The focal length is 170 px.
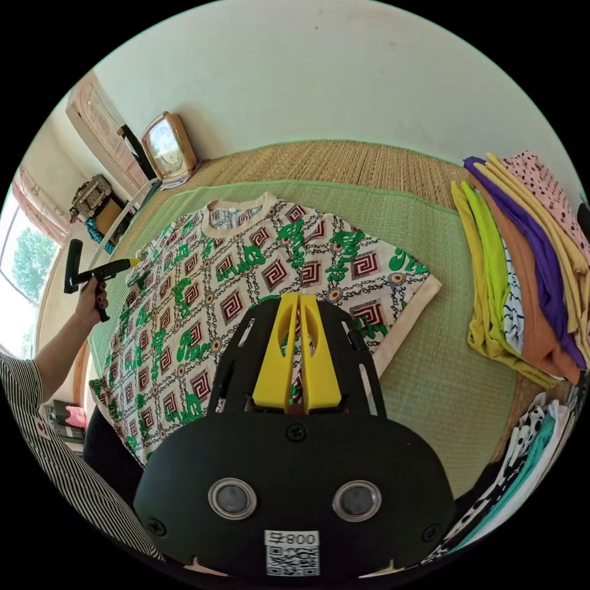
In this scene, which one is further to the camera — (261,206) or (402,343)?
(261,206)

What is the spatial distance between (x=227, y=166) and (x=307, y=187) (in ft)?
1.369

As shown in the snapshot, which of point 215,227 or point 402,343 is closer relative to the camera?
point 402,343

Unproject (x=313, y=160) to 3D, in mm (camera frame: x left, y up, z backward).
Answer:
(-44, 373, -370)

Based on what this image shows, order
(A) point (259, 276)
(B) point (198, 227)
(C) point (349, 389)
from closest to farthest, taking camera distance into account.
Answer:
(C) point (349, 389)
(A) point (259, 276)
(B) point (198, 227)

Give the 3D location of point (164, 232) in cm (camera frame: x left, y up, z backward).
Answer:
(42.9, 22.1, -43.7)

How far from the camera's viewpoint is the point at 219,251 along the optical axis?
0.321m

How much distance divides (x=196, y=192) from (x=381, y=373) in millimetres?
710

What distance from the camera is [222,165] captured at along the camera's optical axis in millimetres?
524

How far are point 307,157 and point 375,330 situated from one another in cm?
47.8

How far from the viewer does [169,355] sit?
0.260 metres

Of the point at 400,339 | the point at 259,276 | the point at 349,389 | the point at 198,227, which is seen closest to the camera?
the point at 349,389

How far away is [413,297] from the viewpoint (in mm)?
184

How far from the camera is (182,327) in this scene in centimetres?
27.3

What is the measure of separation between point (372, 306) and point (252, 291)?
176 millimetres

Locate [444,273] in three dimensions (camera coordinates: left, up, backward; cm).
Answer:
(-21.8, 3.9, -19.7)

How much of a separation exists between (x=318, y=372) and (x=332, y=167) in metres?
0.452

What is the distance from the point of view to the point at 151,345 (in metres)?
0.286

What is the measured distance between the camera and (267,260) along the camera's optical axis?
28.2 cm

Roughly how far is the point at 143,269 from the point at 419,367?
0.669 m

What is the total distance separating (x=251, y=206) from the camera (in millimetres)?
348

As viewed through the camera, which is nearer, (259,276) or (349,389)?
(349,389)

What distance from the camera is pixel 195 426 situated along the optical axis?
43mm
